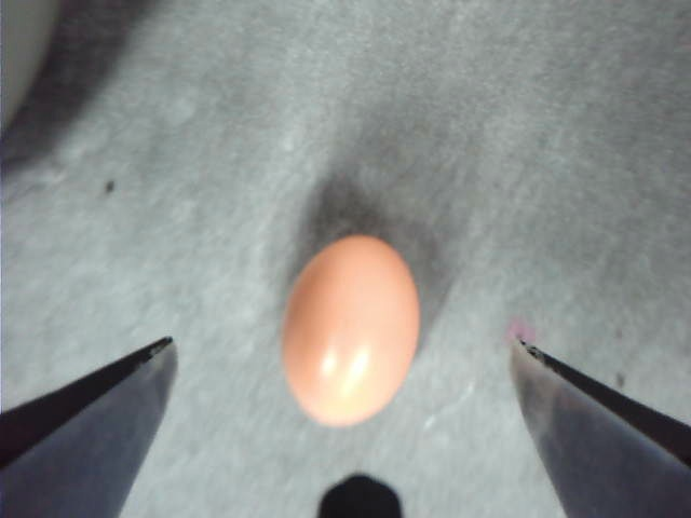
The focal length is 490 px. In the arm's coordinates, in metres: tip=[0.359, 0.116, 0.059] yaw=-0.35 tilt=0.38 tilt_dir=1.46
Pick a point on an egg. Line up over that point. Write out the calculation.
Egg: at (352, 328)
Spot straight below the gripper: (357, 343)
Gap right in the picture ≈ -0.002 m
Gap up in the picture ≈ 0.005 m
Picture right, in the arm's axes = (cos(yaw), sin(yaw)) = (cos(-0.35), sin(-0.35)) = (0.939, -0.343)
Picture up, in the arm's axes = (-sin(yaw), cos(yaw)) = (0.343, 0.939)
Move = gap right · picture right + gap up · picture up = -0.002 · (0.939, -0.343) + 0.005 · (0.343, 0.939) = (0.000, 0.005) m
New position = tip + move = (0.359, 0.116) + (0.000, 0.005) = (0.359, 0.121) m
Distance to move = √(0.000² + 0.005²) = 0.005 m
Already lined up (within 0.02 m)? 0.005 < 0.02, so yes
